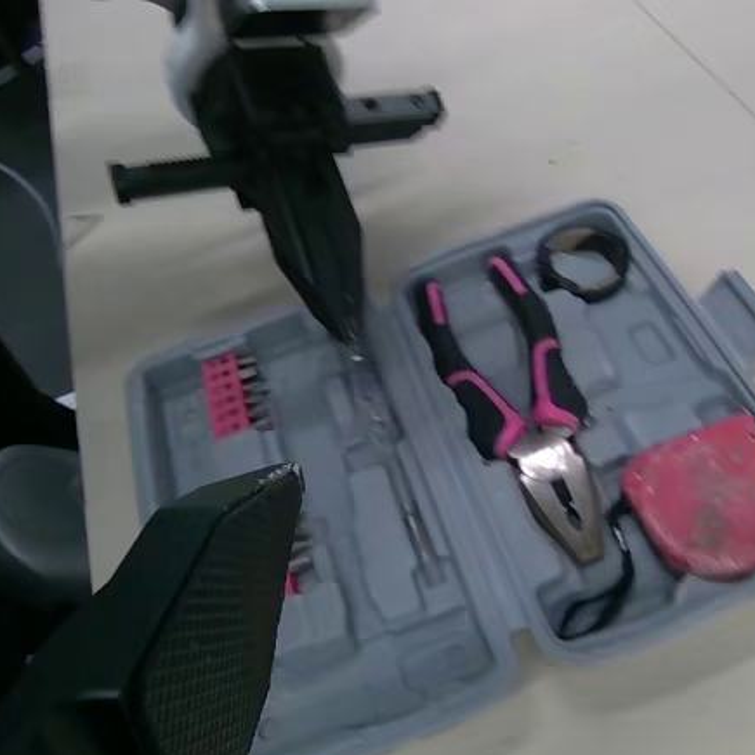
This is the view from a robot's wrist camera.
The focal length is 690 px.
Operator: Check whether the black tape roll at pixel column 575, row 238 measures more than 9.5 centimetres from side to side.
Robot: no
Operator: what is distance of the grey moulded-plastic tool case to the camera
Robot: 24.2 centimetres
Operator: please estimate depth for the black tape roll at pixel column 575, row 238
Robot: 33.1 centimetres
